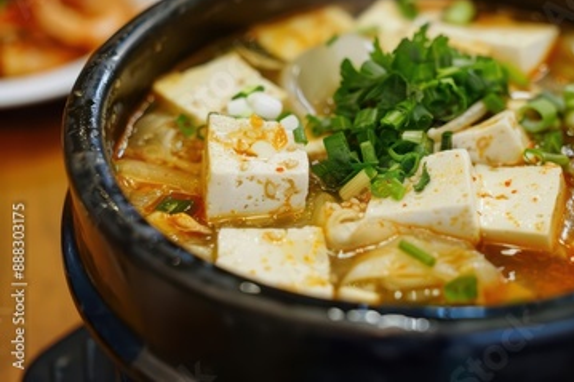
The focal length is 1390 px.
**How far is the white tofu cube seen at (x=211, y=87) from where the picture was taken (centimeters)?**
It's roughly 36cm from the lens.

